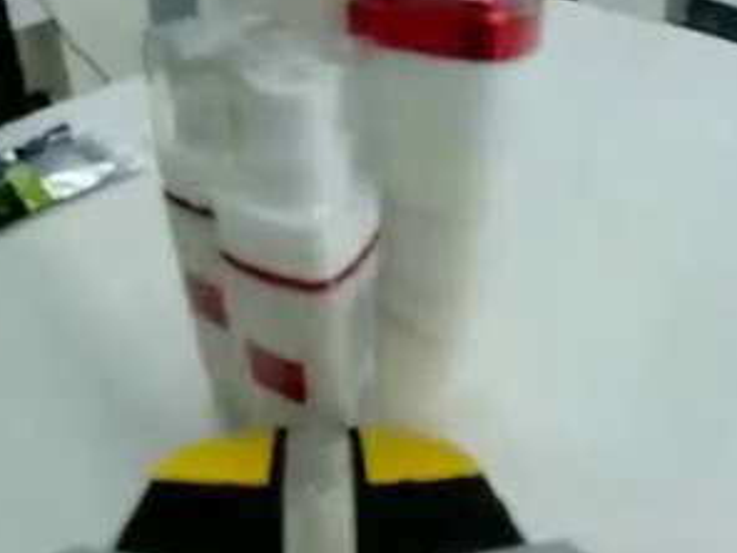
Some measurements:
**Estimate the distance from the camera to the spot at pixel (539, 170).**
32 cm.

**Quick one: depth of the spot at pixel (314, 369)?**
11 cm.

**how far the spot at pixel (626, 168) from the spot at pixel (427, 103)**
28 cm.

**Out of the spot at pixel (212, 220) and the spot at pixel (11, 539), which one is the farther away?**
The spot at pixel (11, 539).

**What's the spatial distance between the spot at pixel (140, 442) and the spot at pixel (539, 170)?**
27 cm.

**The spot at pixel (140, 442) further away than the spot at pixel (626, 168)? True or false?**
False.

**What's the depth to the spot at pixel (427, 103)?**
10 cm.

